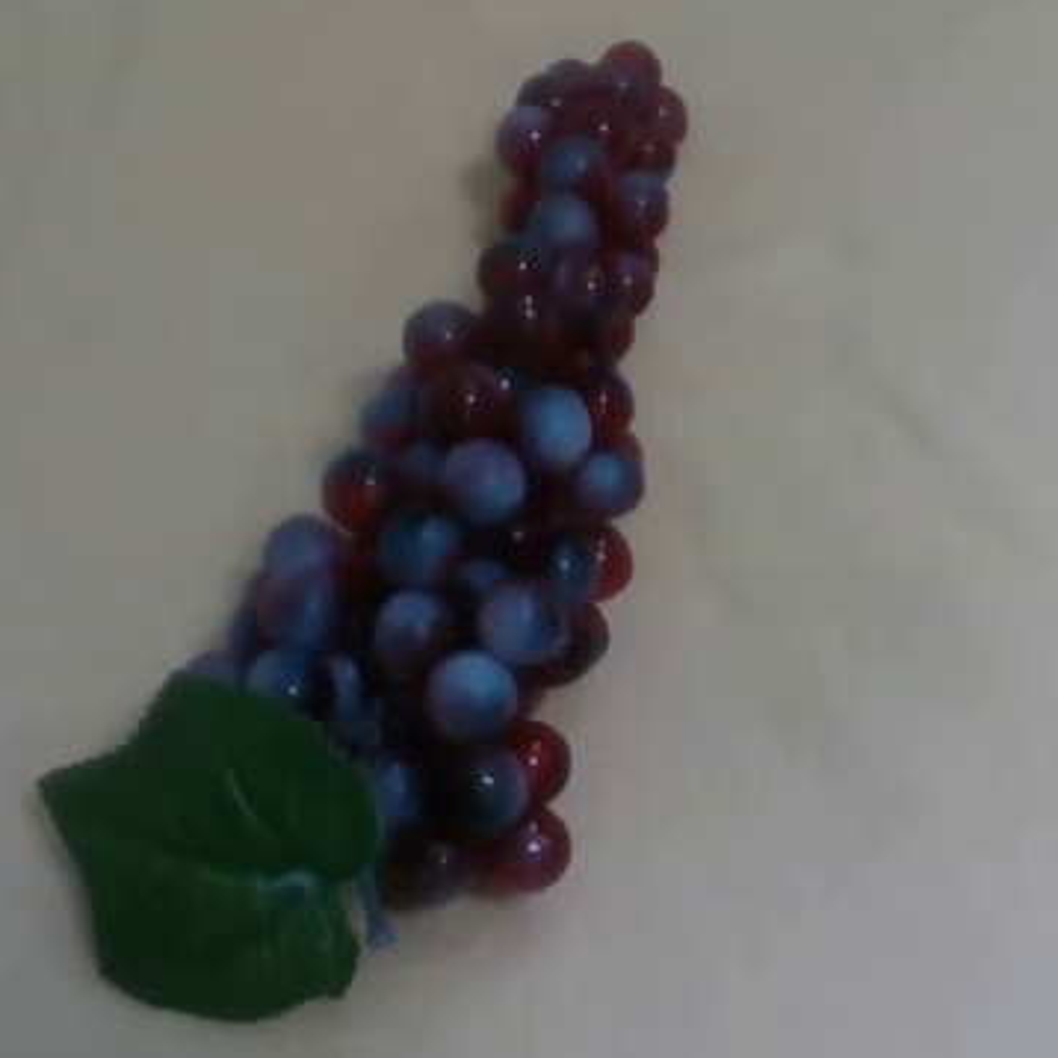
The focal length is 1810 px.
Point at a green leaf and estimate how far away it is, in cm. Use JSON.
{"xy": [214, 849], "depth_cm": 36.0}
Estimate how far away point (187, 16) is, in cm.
52.3
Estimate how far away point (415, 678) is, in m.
0.360
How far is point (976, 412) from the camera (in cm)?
45.0
